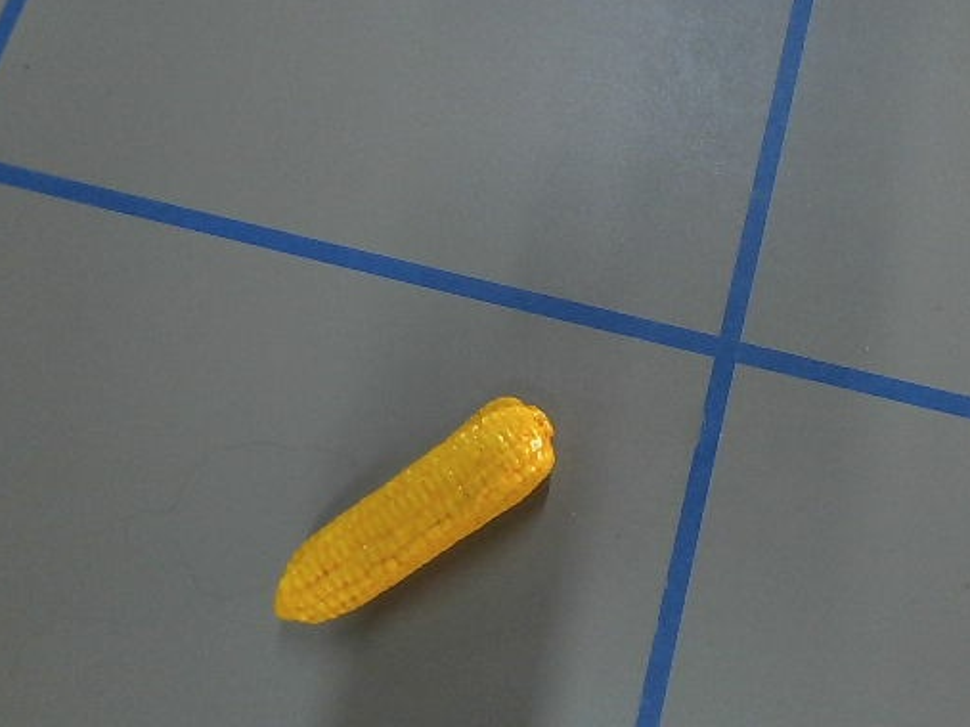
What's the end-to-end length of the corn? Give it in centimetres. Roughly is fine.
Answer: 13 cm
